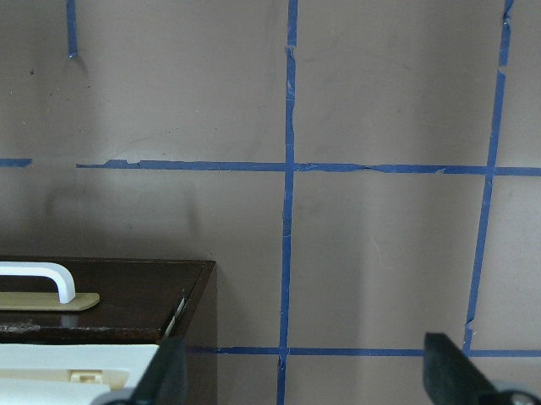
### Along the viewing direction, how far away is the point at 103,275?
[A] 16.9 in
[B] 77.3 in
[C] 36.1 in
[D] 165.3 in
A

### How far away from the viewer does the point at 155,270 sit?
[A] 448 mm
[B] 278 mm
A

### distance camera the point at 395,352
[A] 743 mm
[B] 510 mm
B

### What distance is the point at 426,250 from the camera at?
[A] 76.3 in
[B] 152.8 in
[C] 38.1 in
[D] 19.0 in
D

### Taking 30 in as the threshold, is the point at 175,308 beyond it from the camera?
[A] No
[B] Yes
A

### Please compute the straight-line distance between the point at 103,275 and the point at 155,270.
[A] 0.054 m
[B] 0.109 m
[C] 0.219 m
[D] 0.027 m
A

